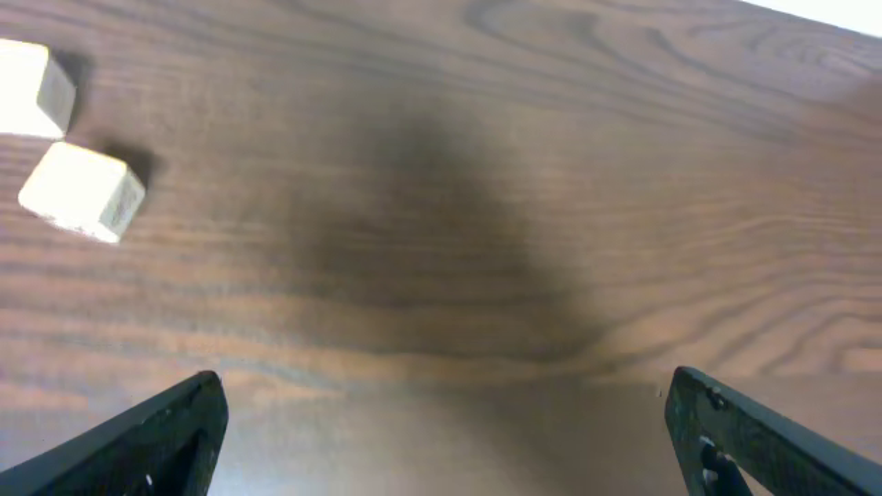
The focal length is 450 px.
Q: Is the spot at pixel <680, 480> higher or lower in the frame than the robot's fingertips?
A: Lower.
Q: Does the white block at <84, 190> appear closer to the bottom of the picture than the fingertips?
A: No.
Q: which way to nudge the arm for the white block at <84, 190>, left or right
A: Left.
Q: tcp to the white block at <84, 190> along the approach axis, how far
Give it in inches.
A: Around 4.4 in.
